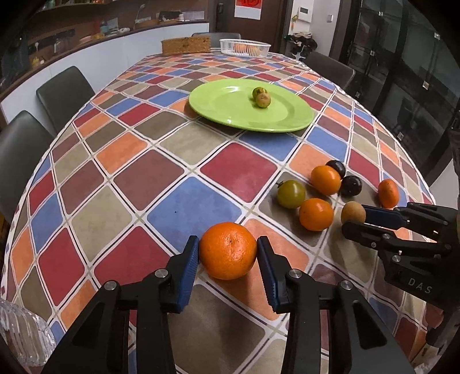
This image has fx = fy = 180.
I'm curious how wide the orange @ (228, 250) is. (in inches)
The true width of the orange @ (228, 250) is 1.4 in.
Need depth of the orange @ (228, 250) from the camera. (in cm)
Measured from the camera, the orange @ (228, 250) is 9.9 cm away.
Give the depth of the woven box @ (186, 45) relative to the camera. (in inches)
Seen from the camera, the woven box @ (186, 45) lies at a depth of 25.0 in.
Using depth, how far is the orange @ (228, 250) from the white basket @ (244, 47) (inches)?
The orange @ (228, 250) and the white basket @ (244, 47) sit about 34.6 in from each other.
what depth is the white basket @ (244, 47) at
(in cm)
The white basket @ (244, 47) sits 60.1 cm from the camera.
